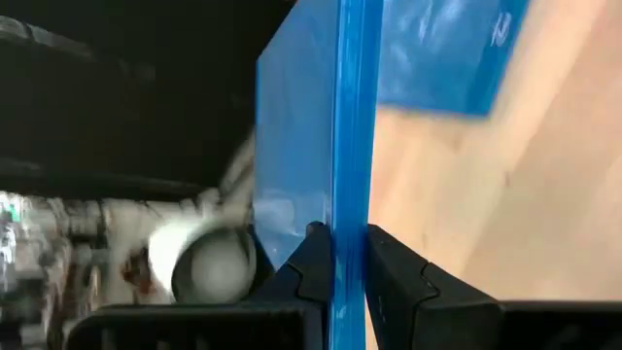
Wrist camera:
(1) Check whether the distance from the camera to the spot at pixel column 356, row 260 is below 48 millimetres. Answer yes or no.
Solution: no
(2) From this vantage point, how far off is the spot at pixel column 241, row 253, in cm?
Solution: approximately 33.1 centimetres
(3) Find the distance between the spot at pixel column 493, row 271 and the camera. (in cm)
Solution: approximately 23.7 centimetres
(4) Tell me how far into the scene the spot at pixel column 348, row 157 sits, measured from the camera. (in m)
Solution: approximately 0.088 metres
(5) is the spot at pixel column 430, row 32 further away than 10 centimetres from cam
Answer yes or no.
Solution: yes
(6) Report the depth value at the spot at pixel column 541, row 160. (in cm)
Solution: approximately 22.3 centimetres
